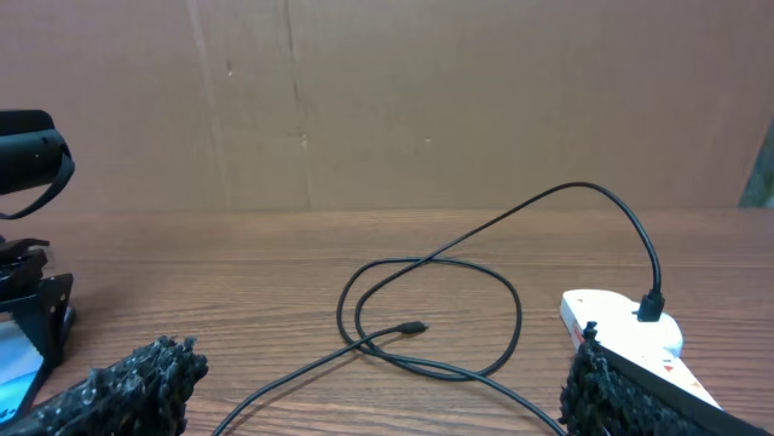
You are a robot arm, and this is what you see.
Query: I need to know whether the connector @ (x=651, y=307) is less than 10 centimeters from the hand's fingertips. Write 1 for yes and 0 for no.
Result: 0
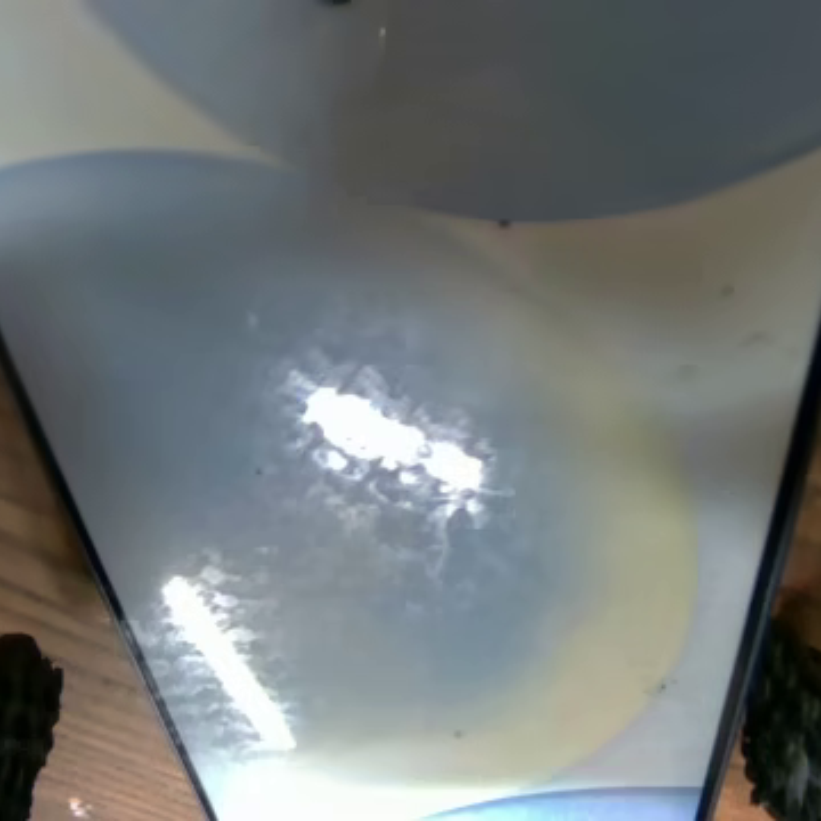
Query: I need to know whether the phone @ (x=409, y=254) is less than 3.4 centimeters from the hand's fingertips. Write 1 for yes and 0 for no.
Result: 0
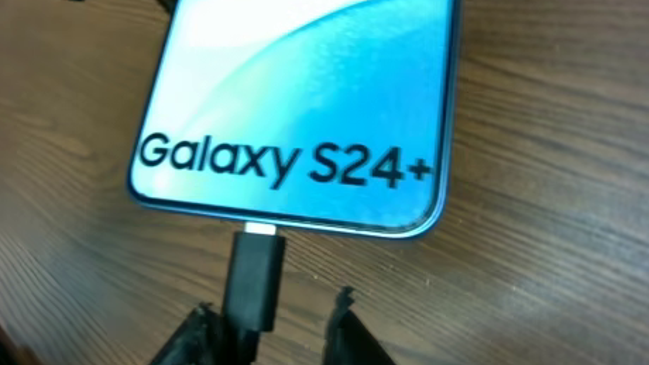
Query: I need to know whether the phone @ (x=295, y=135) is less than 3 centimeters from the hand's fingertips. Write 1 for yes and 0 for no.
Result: 0
